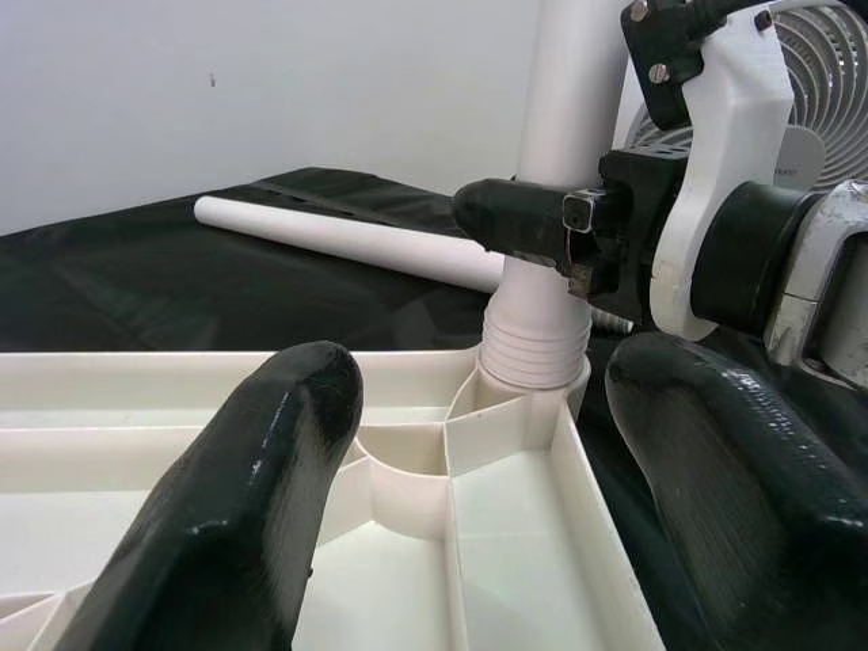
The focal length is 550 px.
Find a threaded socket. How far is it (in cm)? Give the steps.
Location: (536, 346)
Opposite edges: (485, 320), (588, 333)
Apparent size = sqrt((588 - 485)**2 + (333 - 320)**2) = 104 px
Real size ~ 4.4 cm
Distance from the camera = focal length * real size / apparent size = 550 * 4.4 / 104 = 23.3 cm
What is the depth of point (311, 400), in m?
0.077
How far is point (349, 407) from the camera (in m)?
0.093
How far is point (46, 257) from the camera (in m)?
0.440
